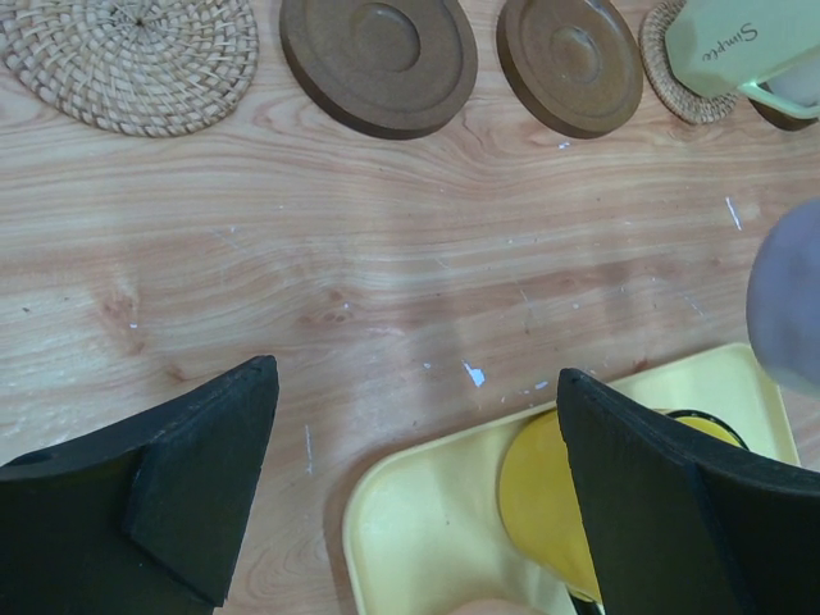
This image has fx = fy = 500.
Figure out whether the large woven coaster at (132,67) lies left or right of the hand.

From what I can see, left.

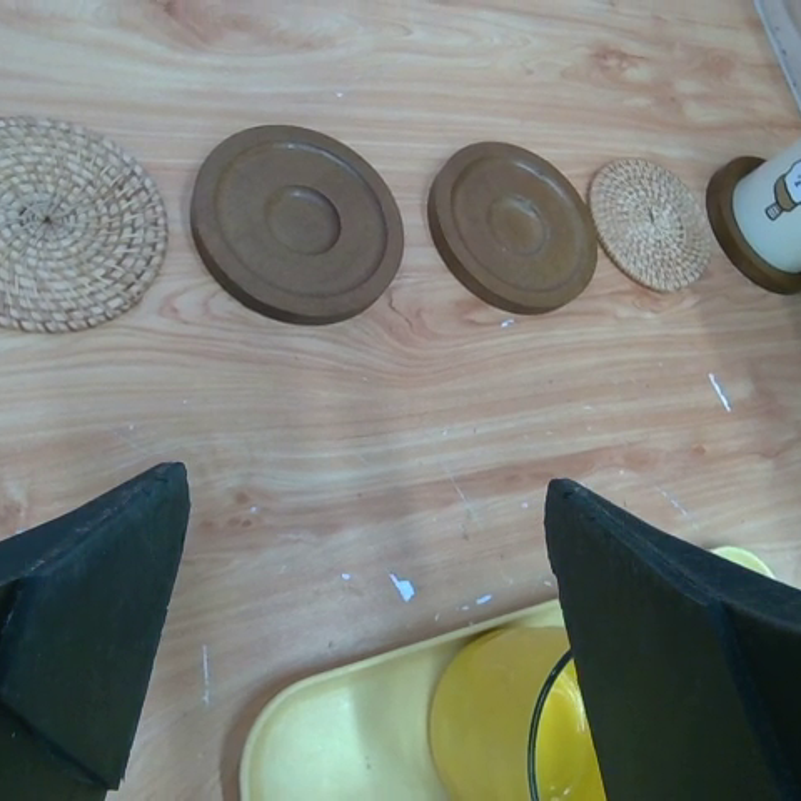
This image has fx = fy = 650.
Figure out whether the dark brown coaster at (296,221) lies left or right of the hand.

From what I can see, left.

